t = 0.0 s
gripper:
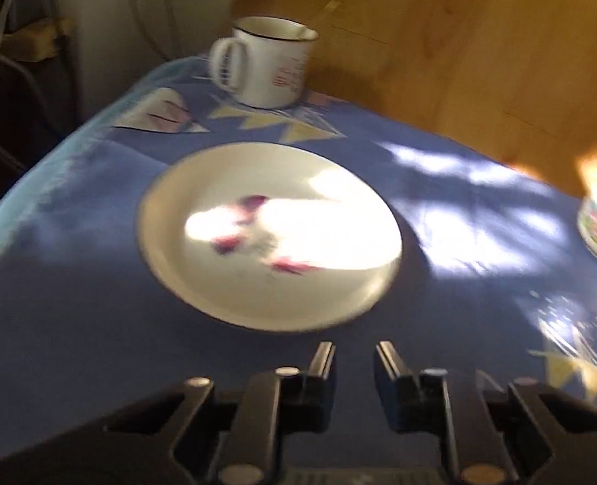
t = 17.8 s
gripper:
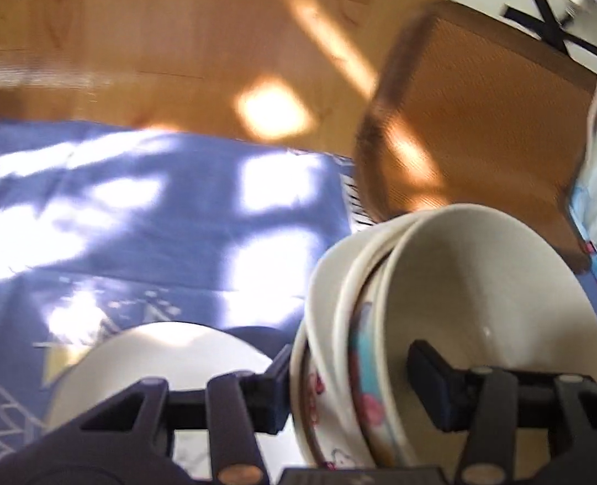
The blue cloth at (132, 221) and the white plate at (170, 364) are 171 mm apart.
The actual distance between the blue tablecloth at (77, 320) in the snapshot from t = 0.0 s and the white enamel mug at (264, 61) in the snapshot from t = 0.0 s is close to 309 mm.
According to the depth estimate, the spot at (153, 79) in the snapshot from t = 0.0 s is 416 mm from the camera.
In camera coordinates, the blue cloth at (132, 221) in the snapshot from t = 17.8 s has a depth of 383 mm.
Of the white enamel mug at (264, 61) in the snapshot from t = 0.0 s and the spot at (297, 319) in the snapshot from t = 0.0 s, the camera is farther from the white enamel mug at (264, 61) in the snapshot from t = 0.0 s.
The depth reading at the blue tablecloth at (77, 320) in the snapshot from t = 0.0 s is 229 mm.
